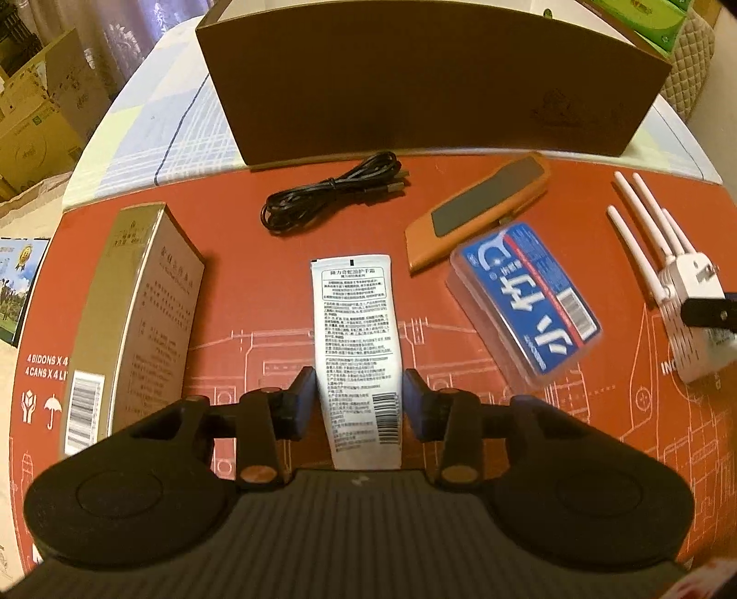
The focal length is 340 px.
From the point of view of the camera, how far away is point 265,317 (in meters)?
0.188

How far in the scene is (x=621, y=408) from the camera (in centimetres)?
15.4

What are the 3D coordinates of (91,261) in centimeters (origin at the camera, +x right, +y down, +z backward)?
(-21.4, -2.6, -21.1)

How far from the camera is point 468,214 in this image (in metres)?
0.195

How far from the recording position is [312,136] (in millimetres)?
217

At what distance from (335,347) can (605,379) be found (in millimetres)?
161

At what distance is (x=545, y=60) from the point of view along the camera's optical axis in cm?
15.8

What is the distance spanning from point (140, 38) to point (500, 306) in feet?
5.532

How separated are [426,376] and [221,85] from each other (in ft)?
0.668

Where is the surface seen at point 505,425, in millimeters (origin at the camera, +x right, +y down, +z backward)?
(42, 39, -89)

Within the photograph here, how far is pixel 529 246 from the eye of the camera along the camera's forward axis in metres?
0.167

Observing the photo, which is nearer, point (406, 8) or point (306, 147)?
point (406, 8)

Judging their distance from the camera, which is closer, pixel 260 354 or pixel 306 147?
pixel 260 354

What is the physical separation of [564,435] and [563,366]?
0.272ft

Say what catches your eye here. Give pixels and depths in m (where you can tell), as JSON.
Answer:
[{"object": "orange utility knife", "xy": [479, 212], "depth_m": 0.195}, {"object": "clear blue-labelled case", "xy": [525, 300]}, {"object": "white tube", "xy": [354, 341], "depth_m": 0.158}, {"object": "red cardboard mat", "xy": [240, 286], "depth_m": 0.197}, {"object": "coiled black cable", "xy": [332, 194]}, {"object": "large brown cardboard box", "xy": [428, 78], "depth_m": 0.178}]

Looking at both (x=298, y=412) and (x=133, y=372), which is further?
(x=133, y=372)

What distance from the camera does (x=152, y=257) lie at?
0.145m

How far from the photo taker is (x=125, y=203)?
9.23 inches
